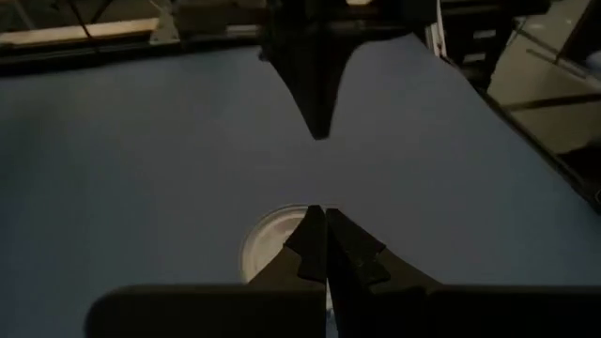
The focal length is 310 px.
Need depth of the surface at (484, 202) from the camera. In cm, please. 27.9 centimeters
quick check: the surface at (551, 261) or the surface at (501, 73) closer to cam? The surface at (551, 261)
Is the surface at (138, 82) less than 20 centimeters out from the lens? No
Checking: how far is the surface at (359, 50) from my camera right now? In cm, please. 49.2 centimeters
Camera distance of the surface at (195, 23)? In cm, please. 18.3 centimeters
